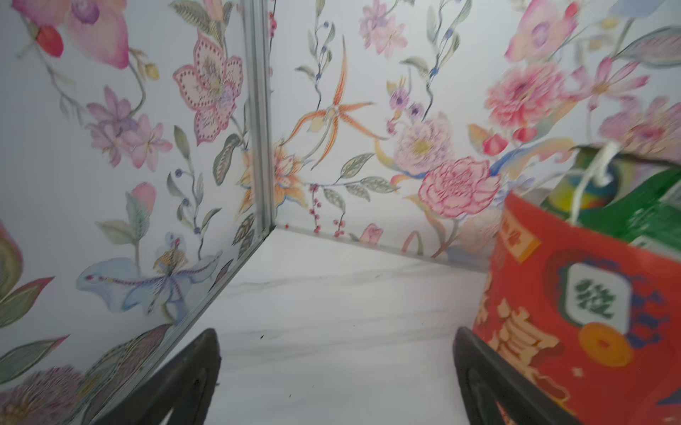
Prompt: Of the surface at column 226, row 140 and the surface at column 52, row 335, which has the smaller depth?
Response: surface at column 52, row 335

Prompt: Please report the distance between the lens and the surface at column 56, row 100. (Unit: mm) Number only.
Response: 220

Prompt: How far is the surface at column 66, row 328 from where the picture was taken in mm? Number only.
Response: 258

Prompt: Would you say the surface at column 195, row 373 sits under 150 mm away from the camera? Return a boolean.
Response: True

